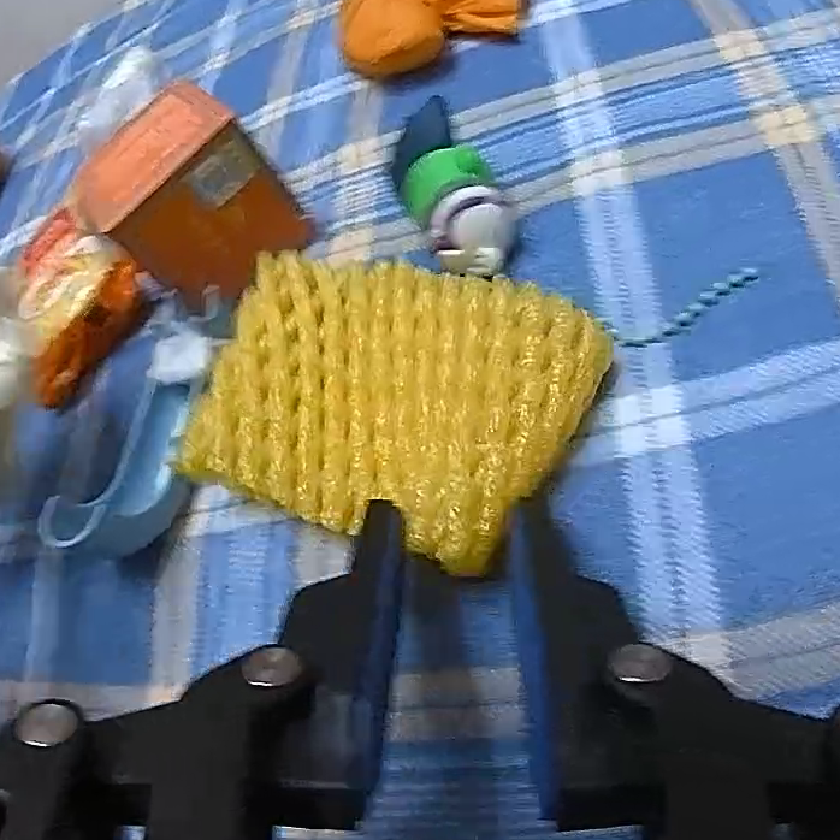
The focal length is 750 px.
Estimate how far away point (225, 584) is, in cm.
14.6
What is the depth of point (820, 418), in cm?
12.0
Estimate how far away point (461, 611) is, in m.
0.125
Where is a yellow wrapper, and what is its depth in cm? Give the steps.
Pixel: (442, 396)
Edge pixels: (347, 532), (443, 275)
Size in the image = sqrt((443 - 347)^2 + (532 - 275)^2) = 274 px
Actual size ≈ 5.2 cm
Distance from the camera = focal length * actual size / size in the image = 750 * 5.2 / 274 = 14.2 cm
